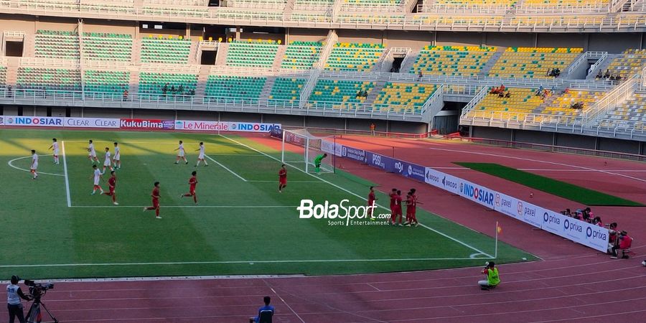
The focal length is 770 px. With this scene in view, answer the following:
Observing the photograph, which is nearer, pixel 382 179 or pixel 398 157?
pixel 382 179

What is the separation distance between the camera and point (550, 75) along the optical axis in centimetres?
6644

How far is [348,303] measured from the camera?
64.5 ft

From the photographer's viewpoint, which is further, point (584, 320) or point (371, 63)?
point (371, 63)

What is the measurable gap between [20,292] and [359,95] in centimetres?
5526

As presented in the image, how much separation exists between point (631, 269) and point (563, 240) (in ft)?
13.9

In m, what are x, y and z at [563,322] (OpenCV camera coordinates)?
(5.87, 3.92, 18.83)

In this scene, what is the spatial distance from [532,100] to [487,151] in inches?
362

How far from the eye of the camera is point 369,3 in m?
78.6

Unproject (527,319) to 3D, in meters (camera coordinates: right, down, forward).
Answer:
(5.04, 3.87, 19.00)

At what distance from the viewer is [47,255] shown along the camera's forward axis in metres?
23.0

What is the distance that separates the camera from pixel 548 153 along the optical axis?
5709 cm

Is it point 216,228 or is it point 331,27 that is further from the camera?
point 331,27

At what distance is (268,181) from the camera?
1524 inches

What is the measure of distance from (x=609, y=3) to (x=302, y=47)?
96.3 feet

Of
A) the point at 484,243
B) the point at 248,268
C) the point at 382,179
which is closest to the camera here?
the point at 248,268

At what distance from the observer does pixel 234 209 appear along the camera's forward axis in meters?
31.4

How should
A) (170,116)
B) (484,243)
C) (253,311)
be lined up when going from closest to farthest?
(253,311) < (484,243) < (170,116)

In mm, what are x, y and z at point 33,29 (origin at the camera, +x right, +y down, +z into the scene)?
(-28708, -13127, 76625)

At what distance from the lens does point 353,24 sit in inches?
3002

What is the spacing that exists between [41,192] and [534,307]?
22189mm

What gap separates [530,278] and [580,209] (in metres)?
10.9

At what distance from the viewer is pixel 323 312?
1900cm
